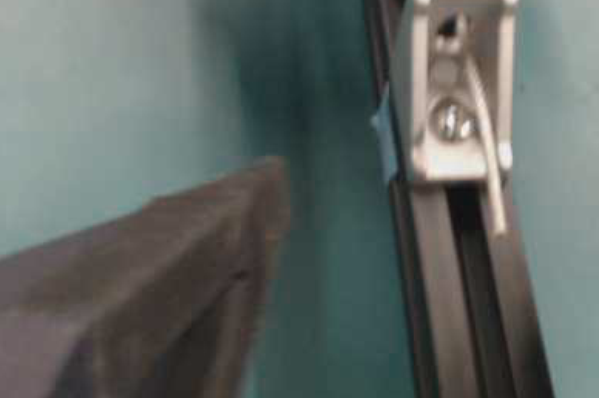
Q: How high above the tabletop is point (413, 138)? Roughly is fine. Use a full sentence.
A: Relative to the tabletop, the height of point (413, 138) is 43 millimetres.
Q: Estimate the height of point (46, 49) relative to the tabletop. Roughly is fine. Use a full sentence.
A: Measured up from the tabletop, point (46, 49) is at 0 millimetres.
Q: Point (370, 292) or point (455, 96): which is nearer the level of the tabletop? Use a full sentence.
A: The one that's lower is point (370, 292).
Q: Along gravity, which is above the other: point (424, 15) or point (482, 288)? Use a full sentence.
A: The one that's higher is point (424, 15).
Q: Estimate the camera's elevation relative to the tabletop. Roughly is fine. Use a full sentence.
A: The lens's height over the tabletop is 188 millimetres.
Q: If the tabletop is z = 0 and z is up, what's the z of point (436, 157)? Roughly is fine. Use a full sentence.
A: Relative to the tabletop, the height of point (436, 157) is 41 millimetres.
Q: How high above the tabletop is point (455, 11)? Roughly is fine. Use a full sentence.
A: Measured up from the tabletop, point (455, 11) is at 58 millimetres.
